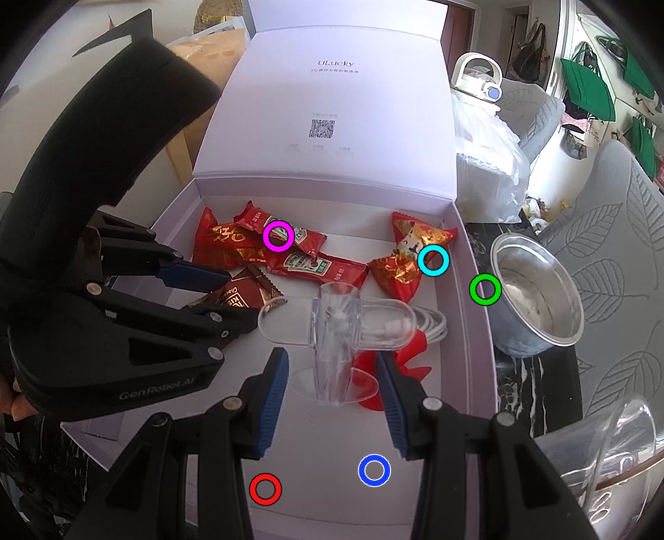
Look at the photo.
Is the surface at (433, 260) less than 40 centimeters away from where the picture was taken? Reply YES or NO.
YES
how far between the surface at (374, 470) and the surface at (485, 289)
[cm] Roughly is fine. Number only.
14
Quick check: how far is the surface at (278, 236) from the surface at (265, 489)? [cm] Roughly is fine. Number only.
17
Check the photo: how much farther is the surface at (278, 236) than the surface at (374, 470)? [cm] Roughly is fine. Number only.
7
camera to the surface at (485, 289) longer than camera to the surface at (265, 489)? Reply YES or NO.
YES
